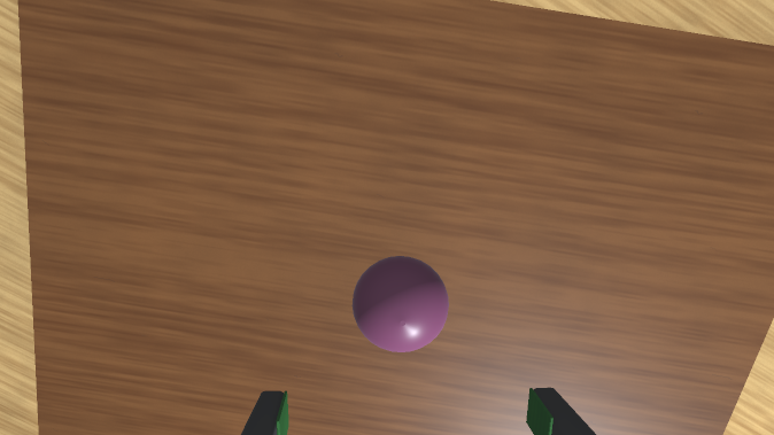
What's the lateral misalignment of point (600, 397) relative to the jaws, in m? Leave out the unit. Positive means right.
+0.150
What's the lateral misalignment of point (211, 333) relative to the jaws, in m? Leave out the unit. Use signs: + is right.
-0.118
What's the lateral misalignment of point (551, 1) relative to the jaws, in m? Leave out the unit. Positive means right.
+0.090
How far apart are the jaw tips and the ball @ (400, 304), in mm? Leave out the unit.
75
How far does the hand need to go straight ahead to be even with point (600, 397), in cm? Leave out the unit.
12.2
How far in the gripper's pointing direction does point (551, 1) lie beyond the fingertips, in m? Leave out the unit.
0.125
